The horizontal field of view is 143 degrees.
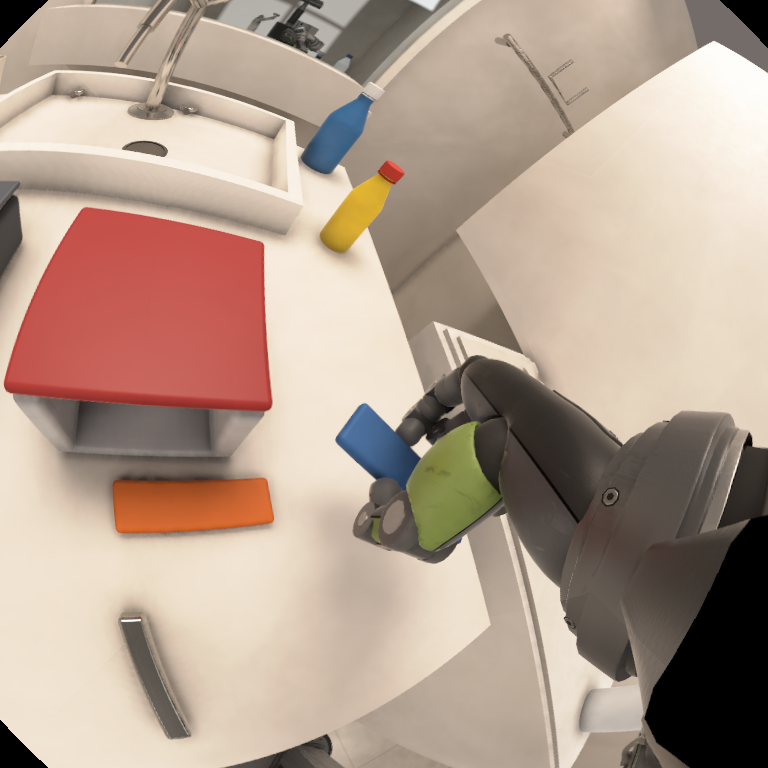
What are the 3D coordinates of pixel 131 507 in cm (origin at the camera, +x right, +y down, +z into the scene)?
(-13.7, 6.7, 11.7)

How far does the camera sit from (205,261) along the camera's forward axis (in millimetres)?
130

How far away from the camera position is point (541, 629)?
11.03 inches

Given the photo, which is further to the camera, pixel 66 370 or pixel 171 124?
pixel 171 124

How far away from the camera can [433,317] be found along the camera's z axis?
152.7 cm

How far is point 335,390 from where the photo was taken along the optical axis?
0.261 meters

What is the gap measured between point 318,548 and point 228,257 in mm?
189

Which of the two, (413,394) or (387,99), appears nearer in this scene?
(413,394)

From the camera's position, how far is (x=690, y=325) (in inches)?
15.08

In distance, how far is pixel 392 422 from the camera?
0.941 ft

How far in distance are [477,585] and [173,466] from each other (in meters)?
0.289

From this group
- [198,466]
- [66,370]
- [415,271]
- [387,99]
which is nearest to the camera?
[66,370]

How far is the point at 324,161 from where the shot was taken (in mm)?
431

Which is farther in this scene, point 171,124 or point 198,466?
point 171,124

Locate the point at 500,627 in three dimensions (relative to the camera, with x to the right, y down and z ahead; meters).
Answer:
(0.161, 0.336, 0.309)

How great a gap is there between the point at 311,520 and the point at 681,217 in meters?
0.848

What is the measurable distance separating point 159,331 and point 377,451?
117mm

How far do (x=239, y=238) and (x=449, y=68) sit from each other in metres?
1.137

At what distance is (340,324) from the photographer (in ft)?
0.996

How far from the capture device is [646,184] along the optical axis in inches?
16.42

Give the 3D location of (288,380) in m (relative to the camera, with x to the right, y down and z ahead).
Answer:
(-0.075, -0.003, 0.235)

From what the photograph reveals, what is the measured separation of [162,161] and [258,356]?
255 millimetres

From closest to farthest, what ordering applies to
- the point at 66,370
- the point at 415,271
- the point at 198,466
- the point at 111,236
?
1. the point at 66,370
2. the point at 111,236
3. the point at 198,466
4. the point at 415,271
